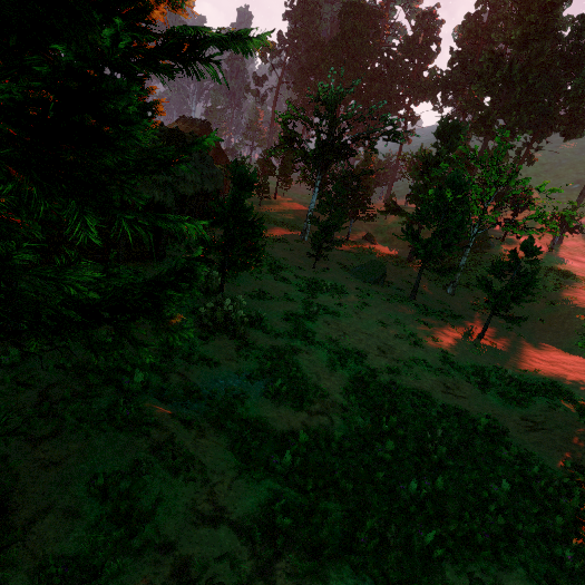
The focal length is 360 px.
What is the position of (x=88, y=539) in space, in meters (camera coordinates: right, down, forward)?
(-3.05, 3.71, 5.40)

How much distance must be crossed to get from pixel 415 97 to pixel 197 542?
211 feet

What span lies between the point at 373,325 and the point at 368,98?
173 feet

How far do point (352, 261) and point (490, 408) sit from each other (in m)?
18.9

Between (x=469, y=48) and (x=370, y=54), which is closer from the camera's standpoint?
(x=469, y=48)

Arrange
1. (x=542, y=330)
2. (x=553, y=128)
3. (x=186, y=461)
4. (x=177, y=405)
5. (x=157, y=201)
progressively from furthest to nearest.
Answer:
(x=553, y=128)
(x=542, y=330)
(x=157, y=201)
(x=177, y=405)
(x=186, y=461)

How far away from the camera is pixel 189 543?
5.69 meters

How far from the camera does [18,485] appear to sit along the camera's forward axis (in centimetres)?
593

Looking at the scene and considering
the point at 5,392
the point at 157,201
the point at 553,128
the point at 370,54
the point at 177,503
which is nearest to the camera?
the point at 177,503

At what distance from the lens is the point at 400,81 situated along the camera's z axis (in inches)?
2194

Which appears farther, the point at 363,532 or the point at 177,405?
the point at 177,405

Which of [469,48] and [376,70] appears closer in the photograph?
[469,48]

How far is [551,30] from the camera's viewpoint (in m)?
42.7

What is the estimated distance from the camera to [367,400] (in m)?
11.9

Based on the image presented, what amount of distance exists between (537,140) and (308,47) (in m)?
40.1

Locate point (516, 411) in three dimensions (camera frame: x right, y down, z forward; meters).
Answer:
(8.63, 4.59, 13.39)

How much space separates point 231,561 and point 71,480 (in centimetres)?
303

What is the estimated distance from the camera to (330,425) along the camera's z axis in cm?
1029

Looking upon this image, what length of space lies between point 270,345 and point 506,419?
9.20 meters

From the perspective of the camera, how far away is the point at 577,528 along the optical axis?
7.68 metres

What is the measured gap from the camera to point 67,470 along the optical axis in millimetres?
6322

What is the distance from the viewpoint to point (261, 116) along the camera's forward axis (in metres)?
76.4

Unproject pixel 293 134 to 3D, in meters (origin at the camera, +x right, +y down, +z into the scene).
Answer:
(0.16, -13.87, 31.47)
